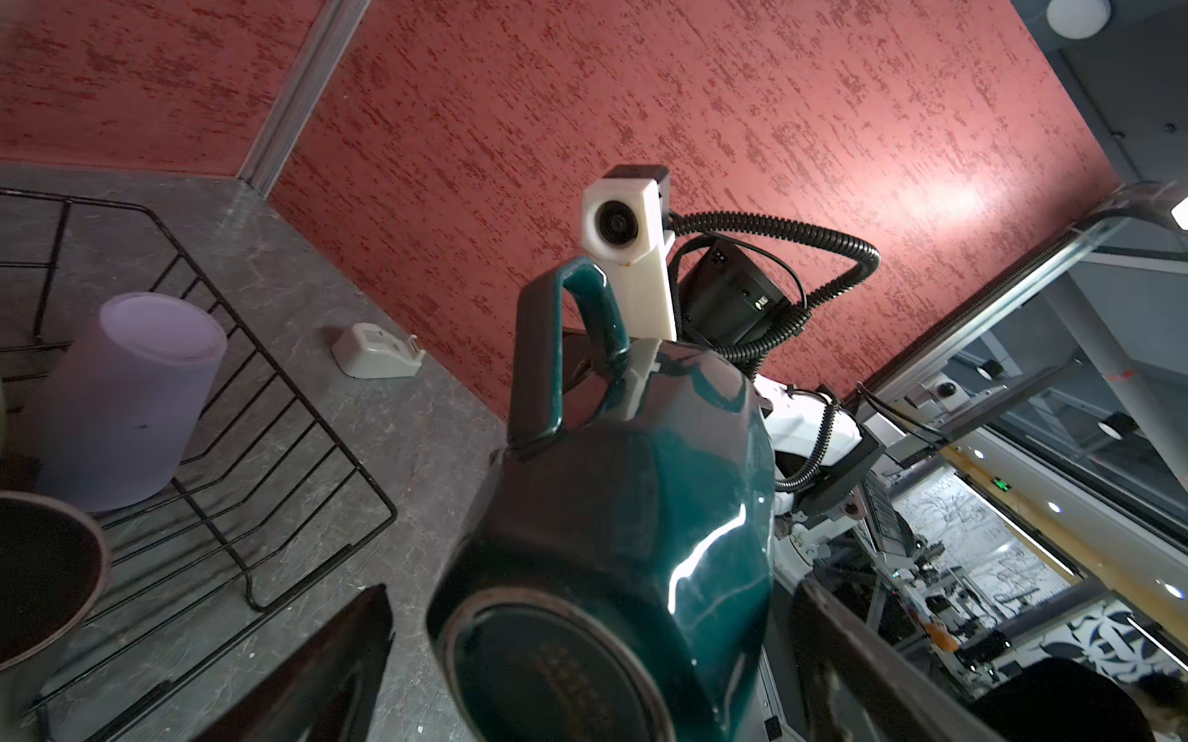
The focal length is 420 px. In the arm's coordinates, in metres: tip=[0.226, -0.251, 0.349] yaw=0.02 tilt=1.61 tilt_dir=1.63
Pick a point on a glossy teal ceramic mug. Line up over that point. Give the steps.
Glossy teal ceramic mug: at (596, 622)
Going straight down, the gripper lands at: (590, 603)
Offset right in the picture ≈ -0.012 m
Offset up in the picture ≈ -0.020 m
Picture right, in the arm's axes = (cos(yaw), sin(yaw)) = (cos(0.02), sin(0.02)) = (1.000, 0.020)
Picture up, in the arm's axes = (-sin(yaw), cos(yaw)) = (-0.020, 1.000)
Move = offset right × picture right + offset up × picture up = -0.012 × (1.000, 0.020) + (-0.020) × (-0.020, 1.000) = (-0.012, -0.020) m
Goal = tip + move = (0.226, -0.251) + (-0.012, -0.020) = (0.214, -0.271) m
Length of the move = √((-0.012)² + (-0.020)²) = 0.023 m
Lined up to begin with (within 0.02 m)? 0.023 ≥ 0.02, so no
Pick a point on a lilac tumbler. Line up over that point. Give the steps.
Lilac tumbler: at (109, 418)
Going straight down, the gripper lands at: (590, 603)
Offset right in the picture ≈ -0.189 m
Offset up in the picture ≈ 0.155 m
Picture right, in the arm's axes = (cos(yaw), sin(yaw)) = (cos(0.02), sin(0.02)) = (1.000, 0.020)
Picture up, in the arm's axes = (-sin(yaw), cos(yaw)) = (-0.020, 1.000)
Move = offset right × picture right + offset up × picture up = -0.189 × (1.000, 0.020) + 0.155 × (-0.020, 1.000) = (-0.192, 0.151) m
Goal = tip + move = (0.226, -0.251) + (-0.192, 0.151) = (0.034, -0.100) m
Length of the move = √((-0.192)² + 0.151²) = 0.244 m
Lined up to begin with (within 0.02 m)? 0.244 ≥ 0.02, so no
